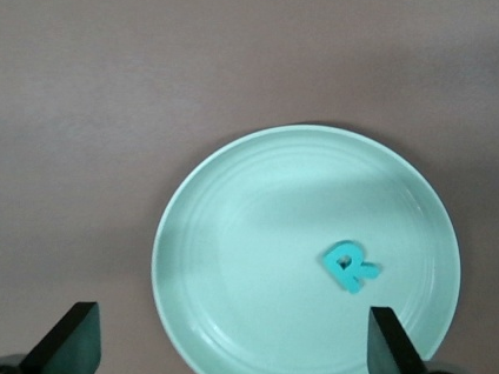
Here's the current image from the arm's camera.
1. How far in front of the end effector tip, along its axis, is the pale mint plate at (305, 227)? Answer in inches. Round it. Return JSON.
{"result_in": 6}
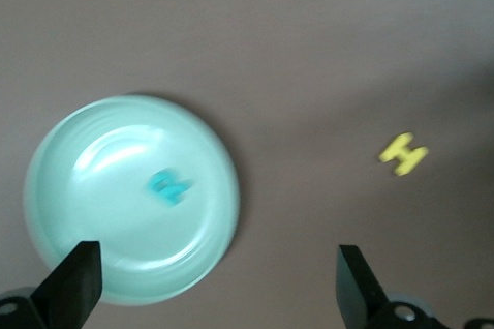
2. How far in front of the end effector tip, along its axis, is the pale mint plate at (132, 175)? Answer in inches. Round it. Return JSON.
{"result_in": 9}
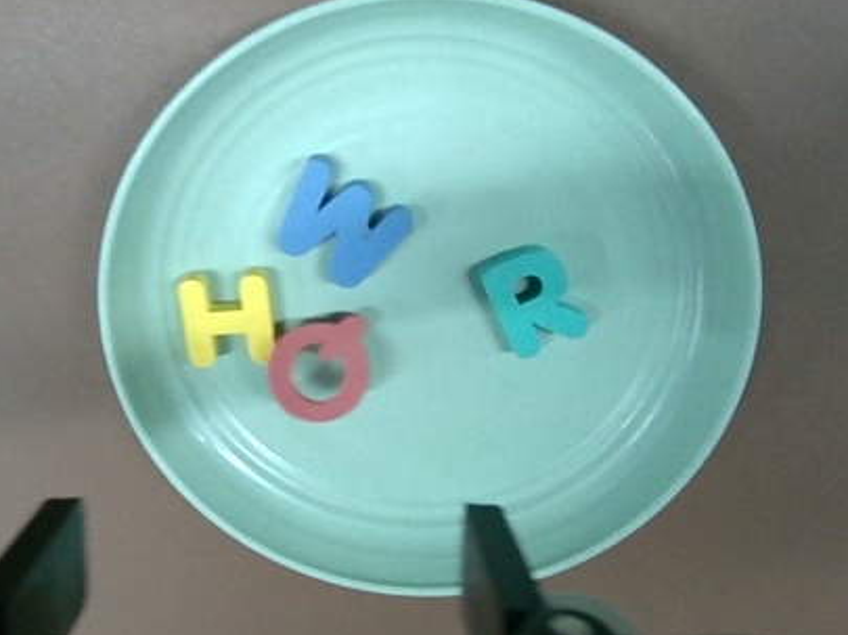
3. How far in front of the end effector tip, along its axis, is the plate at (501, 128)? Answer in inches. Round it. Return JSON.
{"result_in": 4}
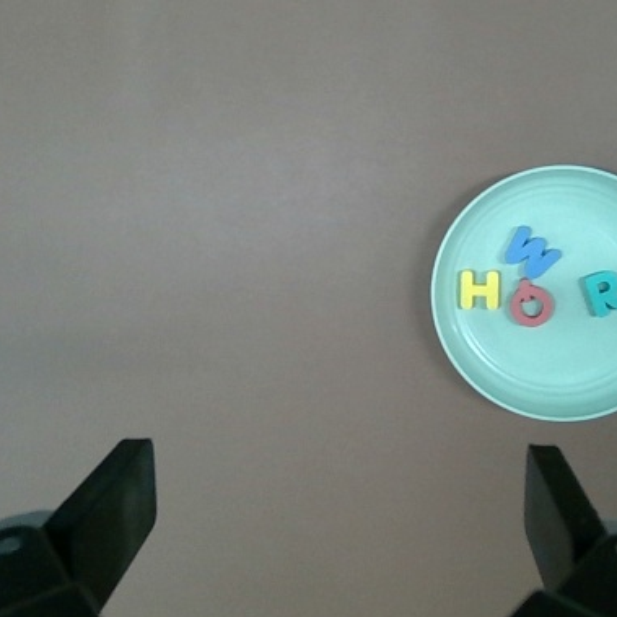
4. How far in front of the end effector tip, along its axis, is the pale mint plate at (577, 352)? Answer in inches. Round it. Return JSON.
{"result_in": 13}
